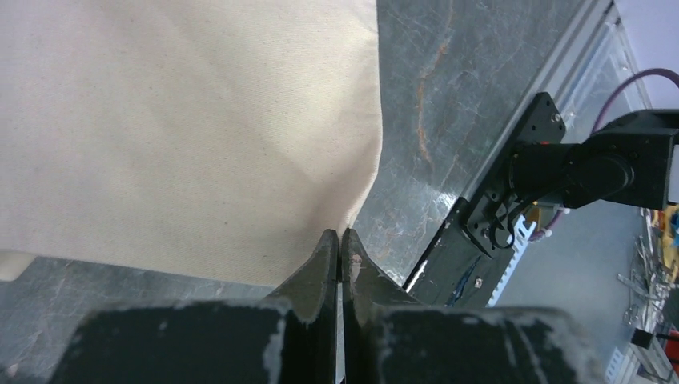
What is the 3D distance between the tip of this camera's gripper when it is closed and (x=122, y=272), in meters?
0.15

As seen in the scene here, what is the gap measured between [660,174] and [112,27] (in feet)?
1.39

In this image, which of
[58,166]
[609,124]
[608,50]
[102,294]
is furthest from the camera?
[608,50]

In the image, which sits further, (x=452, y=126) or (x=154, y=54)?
(x=452, y=126)

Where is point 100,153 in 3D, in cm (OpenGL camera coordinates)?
(-18.0, 2.9, -25.3)

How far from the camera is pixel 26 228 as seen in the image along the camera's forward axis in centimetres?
24.1

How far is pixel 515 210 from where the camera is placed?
1.198 ft

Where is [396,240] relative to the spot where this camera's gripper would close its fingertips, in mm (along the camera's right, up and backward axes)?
(49, -25, -168)

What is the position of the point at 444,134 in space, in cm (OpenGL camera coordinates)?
(9.7, 5.7, -33.6)

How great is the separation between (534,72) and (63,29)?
17.69 inches

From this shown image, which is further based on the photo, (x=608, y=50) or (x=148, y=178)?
(x=608, y=50)

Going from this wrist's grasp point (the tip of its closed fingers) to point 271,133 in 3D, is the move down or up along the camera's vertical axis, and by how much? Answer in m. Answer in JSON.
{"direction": "up", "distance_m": 0.067}

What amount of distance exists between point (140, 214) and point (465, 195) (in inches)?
11.72

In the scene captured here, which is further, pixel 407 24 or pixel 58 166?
pixel 407 24

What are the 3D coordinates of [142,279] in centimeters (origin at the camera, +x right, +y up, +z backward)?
(-12.7, -5.5, -21.6)

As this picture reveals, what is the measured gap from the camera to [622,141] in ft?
0.89

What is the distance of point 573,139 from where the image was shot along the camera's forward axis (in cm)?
45.1

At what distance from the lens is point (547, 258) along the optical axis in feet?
1.47

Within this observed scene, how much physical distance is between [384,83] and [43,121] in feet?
0.84

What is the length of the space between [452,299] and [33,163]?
375 mm

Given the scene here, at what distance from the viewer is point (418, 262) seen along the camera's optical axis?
335 mm

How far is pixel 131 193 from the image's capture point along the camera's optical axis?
259mm

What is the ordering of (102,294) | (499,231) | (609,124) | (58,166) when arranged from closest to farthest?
(102,294) < (58,166) < (609,124) < (499,231)

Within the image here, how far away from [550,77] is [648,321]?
1.740 ft

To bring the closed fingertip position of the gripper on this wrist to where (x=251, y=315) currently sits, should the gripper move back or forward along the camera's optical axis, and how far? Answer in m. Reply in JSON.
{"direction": "back", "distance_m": 0.117}

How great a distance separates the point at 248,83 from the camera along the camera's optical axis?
27.3cm

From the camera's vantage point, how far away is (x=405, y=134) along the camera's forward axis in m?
0.31
